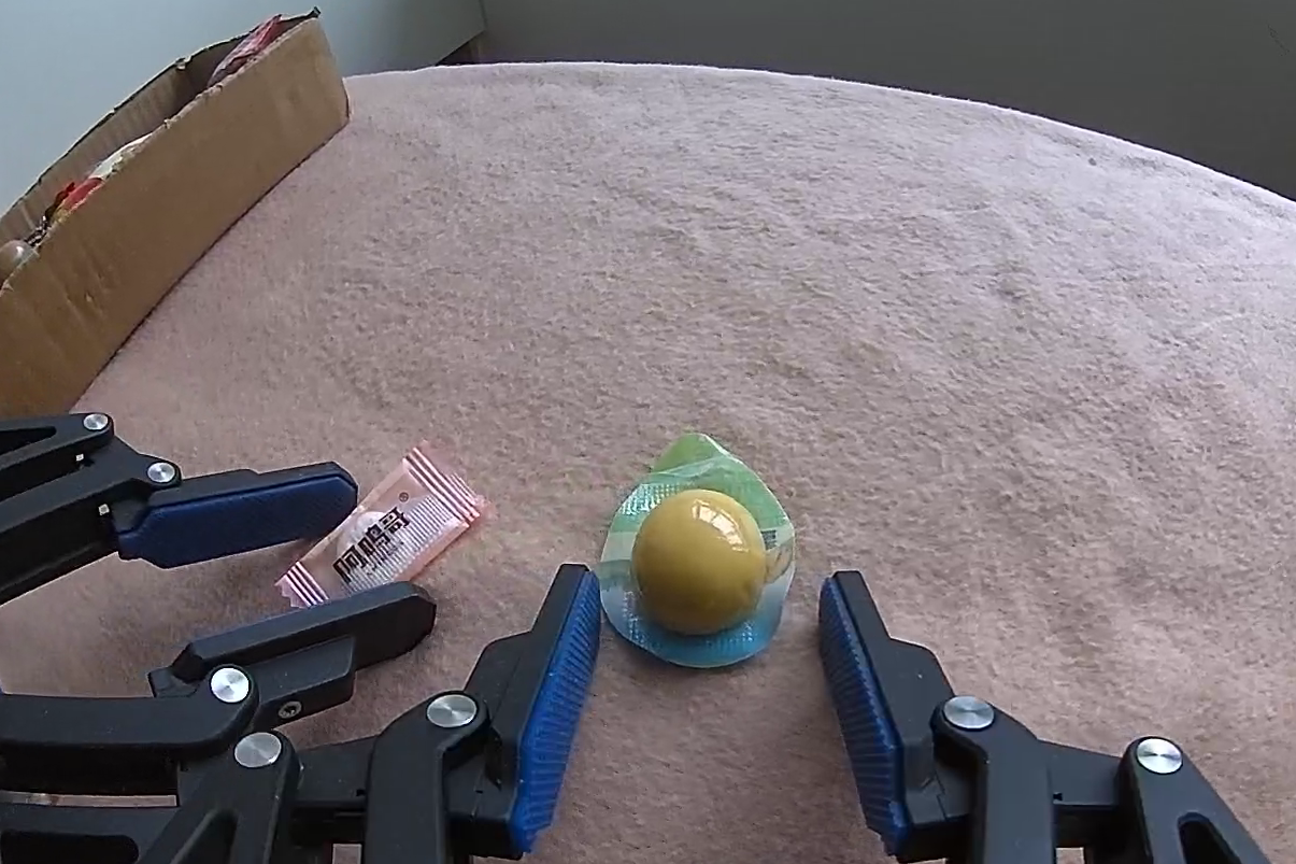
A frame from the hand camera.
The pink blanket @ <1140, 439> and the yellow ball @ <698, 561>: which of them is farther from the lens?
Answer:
pink blanket
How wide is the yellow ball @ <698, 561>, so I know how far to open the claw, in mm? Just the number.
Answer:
24
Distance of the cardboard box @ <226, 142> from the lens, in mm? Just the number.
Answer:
210
